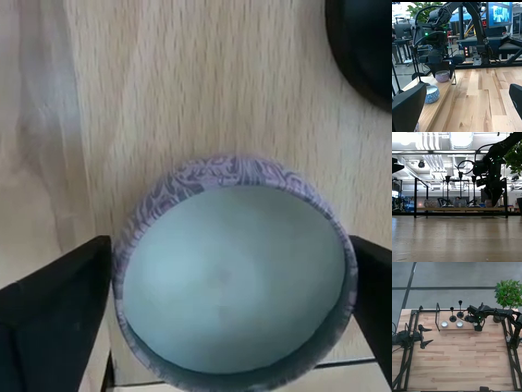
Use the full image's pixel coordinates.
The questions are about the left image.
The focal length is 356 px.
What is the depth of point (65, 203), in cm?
15.9
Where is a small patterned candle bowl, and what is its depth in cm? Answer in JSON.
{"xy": [228, 271], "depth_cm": 9.9}
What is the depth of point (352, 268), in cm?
9.1
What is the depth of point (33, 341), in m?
0.065
